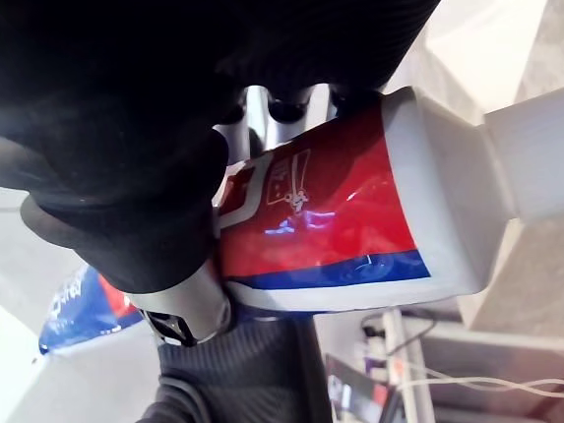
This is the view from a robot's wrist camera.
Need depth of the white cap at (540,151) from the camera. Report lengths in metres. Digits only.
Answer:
0.071
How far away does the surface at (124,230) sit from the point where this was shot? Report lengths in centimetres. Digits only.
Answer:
6.0
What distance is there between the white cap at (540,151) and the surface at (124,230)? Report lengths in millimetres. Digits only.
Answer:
95
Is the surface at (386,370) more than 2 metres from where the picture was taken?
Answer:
No.
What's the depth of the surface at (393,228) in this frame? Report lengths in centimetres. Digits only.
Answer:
7.0
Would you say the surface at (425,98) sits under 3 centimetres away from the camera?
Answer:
No.
